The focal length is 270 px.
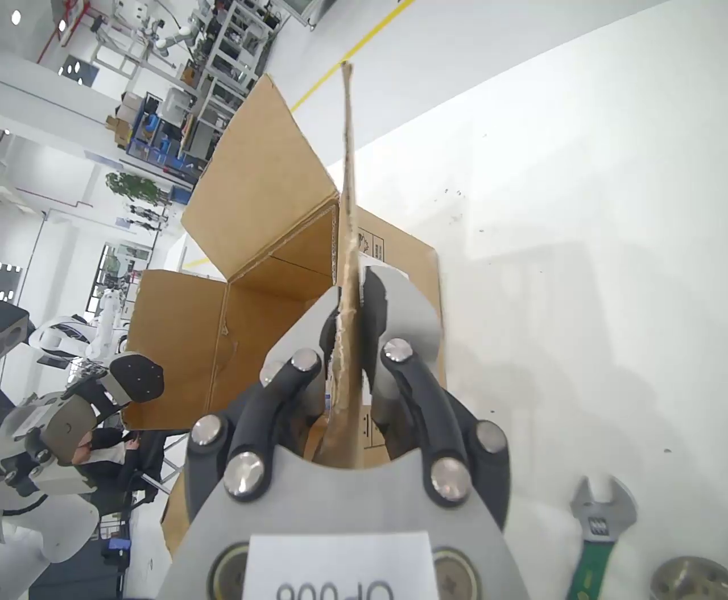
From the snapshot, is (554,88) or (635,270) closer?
(635,270)

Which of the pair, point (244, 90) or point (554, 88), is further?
point (244, 90)

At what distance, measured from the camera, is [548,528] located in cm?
20.0

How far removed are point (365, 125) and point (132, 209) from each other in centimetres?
606.7

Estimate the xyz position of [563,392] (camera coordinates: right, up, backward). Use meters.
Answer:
(0.178, -0.084, -0.216)

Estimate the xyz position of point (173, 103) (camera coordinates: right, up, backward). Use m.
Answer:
(-2.997, 3.202, -4.389)

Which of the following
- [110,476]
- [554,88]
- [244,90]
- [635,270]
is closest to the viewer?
[635,270]

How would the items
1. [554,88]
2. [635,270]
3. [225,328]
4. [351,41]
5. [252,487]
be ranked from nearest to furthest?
[252,487]
[635,270]
[554,88]
[225,328]
[351,41]

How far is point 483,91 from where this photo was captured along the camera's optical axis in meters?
0.333

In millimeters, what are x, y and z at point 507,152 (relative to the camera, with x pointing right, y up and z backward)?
(177, 159, -296)

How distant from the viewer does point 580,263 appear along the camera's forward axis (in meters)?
0.225

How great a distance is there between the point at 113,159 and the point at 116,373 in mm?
6574

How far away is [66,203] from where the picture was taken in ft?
16.201

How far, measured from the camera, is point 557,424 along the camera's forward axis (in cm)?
21.5

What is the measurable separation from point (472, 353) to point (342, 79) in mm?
2399

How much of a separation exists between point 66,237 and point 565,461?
7.458 meters

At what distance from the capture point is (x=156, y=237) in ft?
19.103

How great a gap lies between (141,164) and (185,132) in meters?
1.236

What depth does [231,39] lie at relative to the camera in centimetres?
402.7

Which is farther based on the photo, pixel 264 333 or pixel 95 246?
pixel 95 246

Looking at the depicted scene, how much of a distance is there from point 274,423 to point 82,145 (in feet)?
22.374

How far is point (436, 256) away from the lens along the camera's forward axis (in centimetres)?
33.6

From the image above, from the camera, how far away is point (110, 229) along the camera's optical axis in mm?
5385
